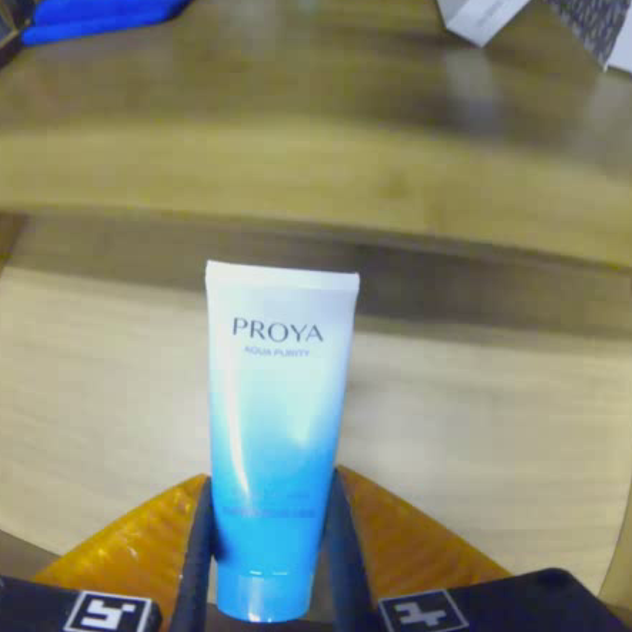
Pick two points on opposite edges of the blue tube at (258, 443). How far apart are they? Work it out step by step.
Physical size ≈ 3.4 cm
Opposite edges: (210, 439), (337, 451)
Apparent size = √((337 - 210)² + (451 - 439)²) = 128 px
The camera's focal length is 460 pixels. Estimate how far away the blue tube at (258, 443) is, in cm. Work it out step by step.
Depth = focal length × physical size / apparent size = 460 × 3.4 / 128 = 12.2 cm
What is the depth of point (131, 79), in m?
0.25
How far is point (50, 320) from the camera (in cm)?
29.7
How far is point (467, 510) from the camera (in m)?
0.21
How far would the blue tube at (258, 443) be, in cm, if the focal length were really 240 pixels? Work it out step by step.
Depth = focal length × physical size / apparent size = 240 × 3.4 / 128 = 6.4 cm
